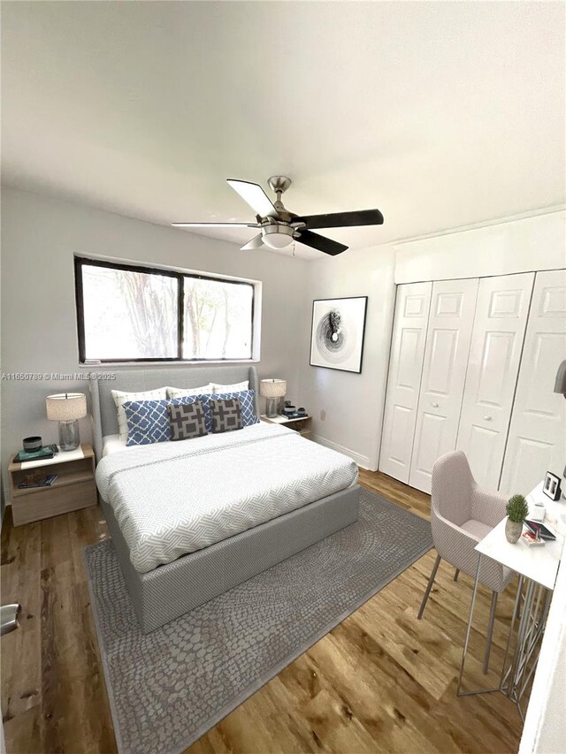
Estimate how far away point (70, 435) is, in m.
2.67
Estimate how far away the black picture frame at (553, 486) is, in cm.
166.3
